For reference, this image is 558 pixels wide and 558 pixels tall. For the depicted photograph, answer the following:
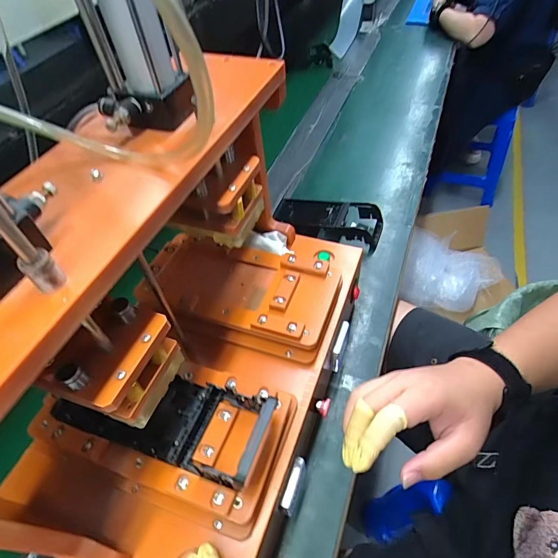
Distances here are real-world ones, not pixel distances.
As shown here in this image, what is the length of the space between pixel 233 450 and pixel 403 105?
1.093 metres

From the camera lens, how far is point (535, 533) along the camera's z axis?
0.322 meters

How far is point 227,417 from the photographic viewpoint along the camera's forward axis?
35.5 centimetres

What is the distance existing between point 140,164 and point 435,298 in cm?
106.2

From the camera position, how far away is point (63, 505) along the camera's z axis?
1.158ft

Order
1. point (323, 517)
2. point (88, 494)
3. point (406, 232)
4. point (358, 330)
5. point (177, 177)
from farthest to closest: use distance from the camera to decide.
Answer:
point (406, 232)
point (358, 330)
point (323, 517)
point (88, 494)
point (177, 177)

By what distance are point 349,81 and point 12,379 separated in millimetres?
1313

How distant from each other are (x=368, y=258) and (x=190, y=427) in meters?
0.475

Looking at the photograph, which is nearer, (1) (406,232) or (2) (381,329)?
(2) (381,329)

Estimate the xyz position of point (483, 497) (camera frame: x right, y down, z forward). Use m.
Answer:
(0.248, 0.266, 0.431)

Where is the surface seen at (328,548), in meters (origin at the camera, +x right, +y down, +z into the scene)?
(0.056, 0.307, 0.407)

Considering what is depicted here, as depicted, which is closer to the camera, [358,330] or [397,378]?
[397,378]

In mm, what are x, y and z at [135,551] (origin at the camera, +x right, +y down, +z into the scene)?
(-126, 239, 322)

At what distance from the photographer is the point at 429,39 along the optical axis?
142.0 cm

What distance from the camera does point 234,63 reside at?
40.5cm

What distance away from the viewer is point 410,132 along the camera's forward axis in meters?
1.021

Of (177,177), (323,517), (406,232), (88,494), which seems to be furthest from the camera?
(406,232)

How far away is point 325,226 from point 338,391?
32.5 cm

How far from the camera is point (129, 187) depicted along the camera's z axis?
26.9 cm

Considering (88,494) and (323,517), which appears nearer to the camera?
(88,494)

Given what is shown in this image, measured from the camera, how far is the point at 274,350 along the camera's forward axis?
1.420 feet

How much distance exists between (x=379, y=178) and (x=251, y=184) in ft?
1.914

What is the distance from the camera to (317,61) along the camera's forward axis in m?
1.293
